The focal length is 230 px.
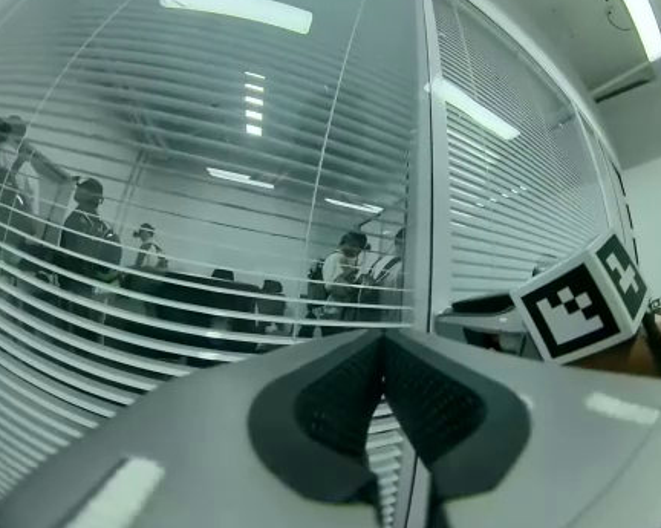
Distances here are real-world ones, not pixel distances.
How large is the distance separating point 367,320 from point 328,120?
0.947 ft

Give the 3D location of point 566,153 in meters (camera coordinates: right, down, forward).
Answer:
(0.832, -0.369, 0.488)

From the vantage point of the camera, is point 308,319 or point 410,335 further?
point 308,319

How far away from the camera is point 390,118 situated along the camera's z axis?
32.6 cm

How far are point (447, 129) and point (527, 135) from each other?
341mm

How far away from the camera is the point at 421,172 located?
330mm

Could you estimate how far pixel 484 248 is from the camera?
1.176 feet

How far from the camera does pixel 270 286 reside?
275mm

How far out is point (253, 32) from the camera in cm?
27.0

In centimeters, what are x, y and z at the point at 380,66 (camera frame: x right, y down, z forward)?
(7.6, -36.5, 32.7)

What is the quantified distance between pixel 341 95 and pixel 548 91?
0.99 m

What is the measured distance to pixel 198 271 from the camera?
0.844 feet

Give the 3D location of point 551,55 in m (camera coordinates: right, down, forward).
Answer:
(1.180, -1.138, 0.569)

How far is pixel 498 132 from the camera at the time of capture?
1.291ft

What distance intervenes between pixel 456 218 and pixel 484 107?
332 millimetres

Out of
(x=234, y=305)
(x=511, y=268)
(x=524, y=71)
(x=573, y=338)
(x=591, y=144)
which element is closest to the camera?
(x=573, y=338)

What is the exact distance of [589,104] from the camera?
2.213 feet

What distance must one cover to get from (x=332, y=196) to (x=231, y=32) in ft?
1.07

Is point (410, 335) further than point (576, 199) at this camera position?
No

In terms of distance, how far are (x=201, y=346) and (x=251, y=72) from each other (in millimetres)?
366

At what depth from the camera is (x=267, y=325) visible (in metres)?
0.27

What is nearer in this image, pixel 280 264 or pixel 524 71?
pixel 280 264

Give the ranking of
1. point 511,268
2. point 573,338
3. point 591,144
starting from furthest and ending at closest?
point 591,144 → point 511,268 → point 573,338
